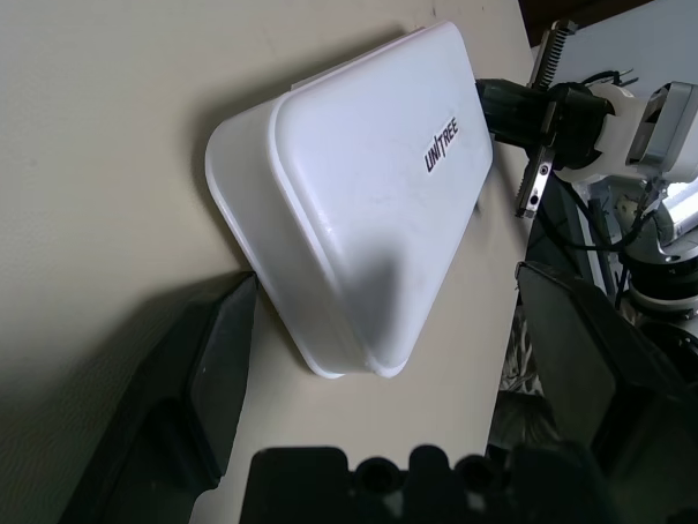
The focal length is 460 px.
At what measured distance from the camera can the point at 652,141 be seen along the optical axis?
240 mm

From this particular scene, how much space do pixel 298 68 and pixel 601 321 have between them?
0.410ft

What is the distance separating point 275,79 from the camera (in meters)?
0.148

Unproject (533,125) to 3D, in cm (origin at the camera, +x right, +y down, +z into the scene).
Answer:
(11.9, -8.8, 29.2)

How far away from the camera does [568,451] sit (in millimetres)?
65

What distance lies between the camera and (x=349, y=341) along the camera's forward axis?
12.7 cm

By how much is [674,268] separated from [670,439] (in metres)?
0.359

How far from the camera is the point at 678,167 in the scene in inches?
9.25

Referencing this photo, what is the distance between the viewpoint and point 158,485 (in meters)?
0.076

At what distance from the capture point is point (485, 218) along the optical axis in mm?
338

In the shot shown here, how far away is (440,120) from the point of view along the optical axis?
191mm

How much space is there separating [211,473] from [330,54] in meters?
0.154

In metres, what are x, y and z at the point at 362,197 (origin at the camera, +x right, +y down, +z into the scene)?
(0.004, -0.018, 0.129)

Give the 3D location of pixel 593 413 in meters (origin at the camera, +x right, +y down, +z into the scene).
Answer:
(0.046, 0.028, 0.083)

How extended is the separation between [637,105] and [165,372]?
0.287 meters

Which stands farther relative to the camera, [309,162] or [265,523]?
[309,162]

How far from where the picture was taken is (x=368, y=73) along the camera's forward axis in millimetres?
142

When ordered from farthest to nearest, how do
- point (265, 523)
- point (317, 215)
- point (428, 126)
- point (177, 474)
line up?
point (428, 126), point (317, 215), point (177, 474), point (265, 523)

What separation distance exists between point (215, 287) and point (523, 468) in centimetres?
7.9

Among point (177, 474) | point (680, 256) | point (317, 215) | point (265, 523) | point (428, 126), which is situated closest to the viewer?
point (265, 523)

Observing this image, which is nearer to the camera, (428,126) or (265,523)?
(265,523)

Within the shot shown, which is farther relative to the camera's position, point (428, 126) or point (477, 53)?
point (477, 53)

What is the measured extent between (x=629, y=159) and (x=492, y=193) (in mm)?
118
